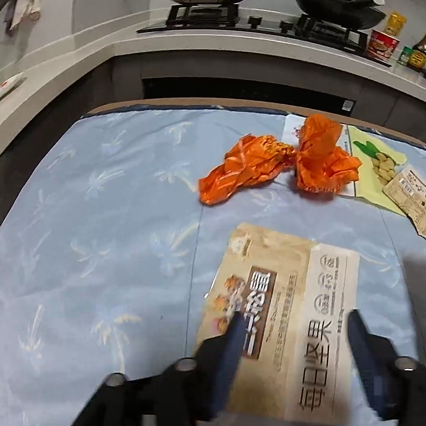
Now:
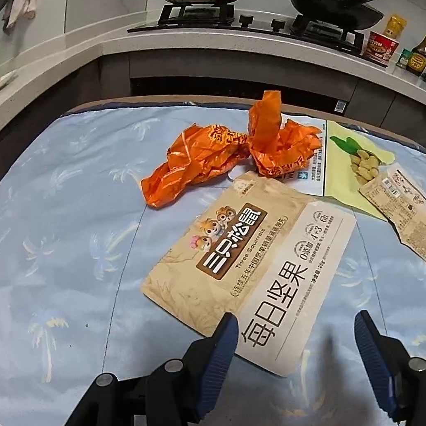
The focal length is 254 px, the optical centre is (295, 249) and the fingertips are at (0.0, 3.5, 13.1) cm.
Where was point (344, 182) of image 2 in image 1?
[369, 184]
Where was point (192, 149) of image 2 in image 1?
[247, 156]
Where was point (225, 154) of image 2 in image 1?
[273, 162]
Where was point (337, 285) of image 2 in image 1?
[373, 270]
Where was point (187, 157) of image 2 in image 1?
[242, 163]
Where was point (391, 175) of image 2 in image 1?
[406, 176]
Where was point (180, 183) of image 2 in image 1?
[233, 185]
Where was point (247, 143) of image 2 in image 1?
[294, 154]
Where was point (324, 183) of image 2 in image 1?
[354, 185]
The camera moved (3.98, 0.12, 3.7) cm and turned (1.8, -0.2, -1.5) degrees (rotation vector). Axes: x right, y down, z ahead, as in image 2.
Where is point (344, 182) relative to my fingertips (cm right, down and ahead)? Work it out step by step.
Same point in image 1: (369, 184)
Lens distortion: too large to triangulate
Depth ≈ 23.5 cm
Right of the camera ≈ 4.7 cm
Down from the camera ≈ -6.4 cm
Offset = (right, down, depth) - fingertips = (4.7, -6.4, 23.5) - (0.0, 3.5, 13.1) = (4.7, -9.9, 10.4) cm
Between the fingers? no
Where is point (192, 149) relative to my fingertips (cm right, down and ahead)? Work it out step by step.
Same point in image 1: (247, 156)
Lens distortion: too large to triangulate
Depth ≈ 17.0 cm
Right of the camera ≈ -7.7 cm
Down from the camera ≈ -7.6 cm
Offset = (right, down, depth) - fingertips = (-7.7, -7.6, 17.0) - (0.0, 3.5, 13.1) = (-7.7, -11.1, 3.9) cm
Between the fingers? no
